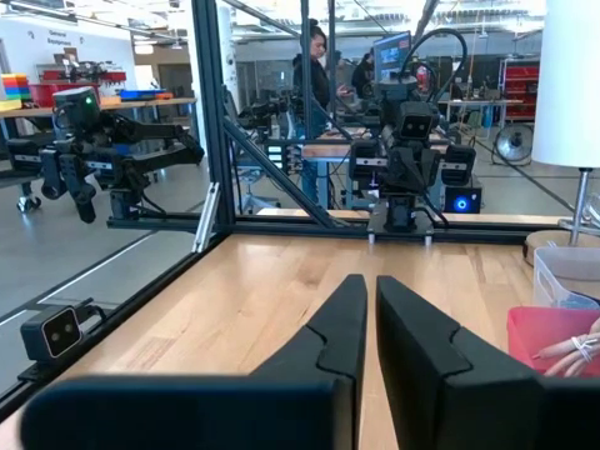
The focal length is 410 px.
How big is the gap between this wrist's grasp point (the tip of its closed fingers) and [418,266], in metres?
0.577

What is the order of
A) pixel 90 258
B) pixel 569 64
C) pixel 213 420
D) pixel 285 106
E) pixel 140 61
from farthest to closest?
pixel 140 61 > pixel 90 258 > pixel 285 106 > pixel 569 64 > pixel 213 420

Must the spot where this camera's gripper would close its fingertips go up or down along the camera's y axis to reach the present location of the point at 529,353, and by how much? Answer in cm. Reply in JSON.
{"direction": "down", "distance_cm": 11.3}

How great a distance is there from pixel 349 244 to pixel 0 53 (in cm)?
514.8

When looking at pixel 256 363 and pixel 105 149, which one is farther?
pixel 105 149

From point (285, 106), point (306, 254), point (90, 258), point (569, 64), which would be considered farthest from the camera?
point (90, 258)

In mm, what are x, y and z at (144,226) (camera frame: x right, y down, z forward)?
(-338, 4, 915)

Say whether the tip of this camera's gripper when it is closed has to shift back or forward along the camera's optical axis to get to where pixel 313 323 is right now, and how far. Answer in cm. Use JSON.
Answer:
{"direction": "back", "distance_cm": 3.1}

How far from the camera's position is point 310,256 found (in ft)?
2.371

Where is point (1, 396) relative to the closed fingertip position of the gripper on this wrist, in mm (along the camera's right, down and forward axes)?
(-311, 151, 314)

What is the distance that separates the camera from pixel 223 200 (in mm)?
845

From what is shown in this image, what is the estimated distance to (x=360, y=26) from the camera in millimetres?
4482

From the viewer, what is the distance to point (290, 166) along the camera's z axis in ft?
7.294

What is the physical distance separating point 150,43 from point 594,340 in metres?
5.554

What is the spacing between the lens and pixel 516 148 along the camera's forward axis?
171.41 inches

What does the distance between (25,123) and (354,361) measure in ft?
13.047

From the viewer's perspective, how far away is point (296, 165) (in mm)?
2213

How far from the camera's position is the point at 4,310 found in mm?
2350

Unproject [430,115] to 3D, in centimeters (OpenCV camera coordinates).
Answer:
(19.3, -16.1, 58.1)

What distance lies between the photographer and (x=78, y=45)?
4.753m

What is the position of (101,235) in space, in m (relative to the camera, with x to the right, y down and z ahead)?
(-1.627, 0.087, 3.482)

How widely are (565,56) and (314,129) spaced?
1.864 meters

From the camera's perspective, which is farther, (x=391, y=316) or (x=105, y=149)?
(x=105, y=149)

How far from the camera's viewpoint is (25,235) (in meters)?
3.540

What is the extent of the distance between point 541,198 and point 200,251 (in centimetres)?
348.1

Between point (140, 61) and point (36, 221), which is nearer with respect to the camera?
point (36, 221)
